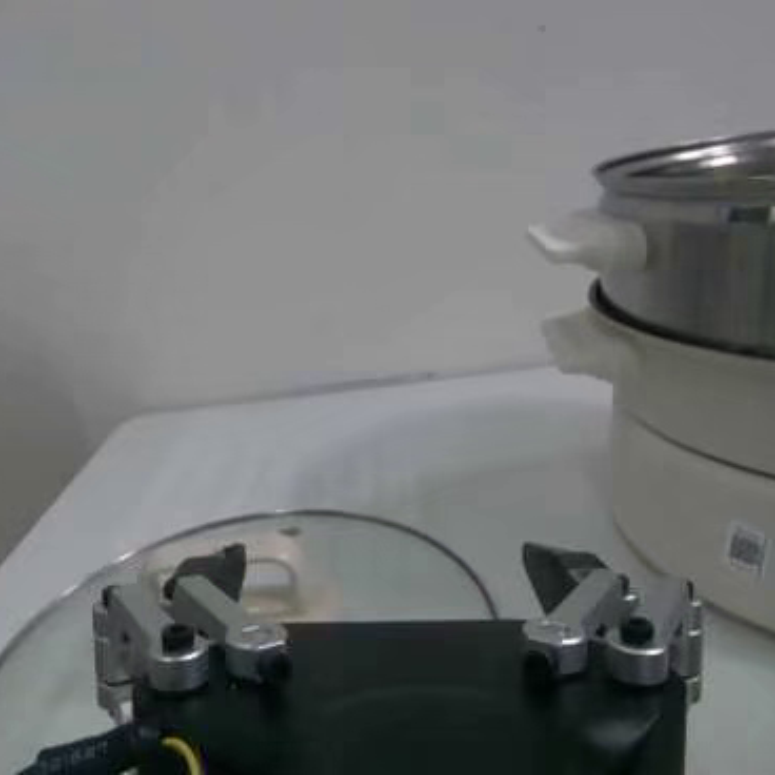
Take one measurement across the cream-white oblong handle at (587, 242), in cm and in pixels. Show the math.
Actual size ≈ 5.8 cm
Opposite edges: (531, 242), (645, 242)
Apparent size = 645 - 531 = 114 px
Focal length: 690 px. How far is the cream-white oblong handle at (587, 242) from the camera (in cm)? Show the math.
Depth = focal length · actual size / apparent size = 690 · 5.8 / 114 = 35.1 cm
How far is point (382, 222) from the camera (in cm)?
68.6
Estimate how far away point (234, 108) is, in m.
0.651
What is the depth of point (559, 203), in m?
0.677
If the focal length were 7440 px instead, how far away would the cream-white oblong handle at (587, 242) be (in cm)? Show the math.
Depth = focal length · actual size / apparent size = 7440 · 5.8 / 114 = 378.5 cm
